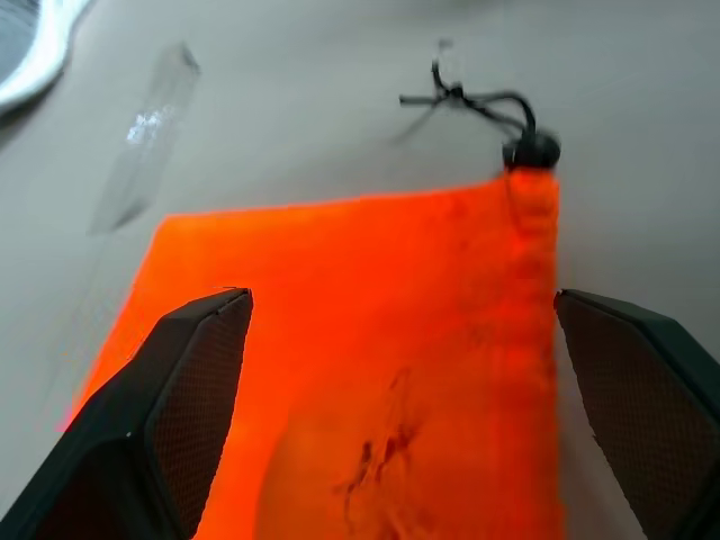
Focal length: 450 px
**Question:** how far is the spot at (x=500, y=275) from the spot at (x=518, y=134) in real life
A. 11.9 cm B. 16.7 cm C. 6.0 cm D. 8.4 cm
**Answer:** C

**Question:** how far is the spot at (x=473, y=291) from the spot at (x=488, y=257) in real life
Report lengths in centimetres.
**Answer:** 1.3 cm.

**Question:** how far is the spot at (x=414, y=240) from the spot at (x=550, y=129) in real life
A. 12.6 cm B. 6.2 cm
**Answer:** B

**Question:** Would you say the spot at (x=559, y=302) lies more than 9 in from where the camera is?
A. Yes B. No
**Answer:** B

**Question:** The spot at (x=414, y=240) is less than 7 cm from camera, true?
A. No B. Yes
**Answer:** A

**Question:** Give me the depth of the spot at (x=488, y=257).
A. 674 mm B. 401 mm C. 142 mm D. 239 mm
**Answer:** C

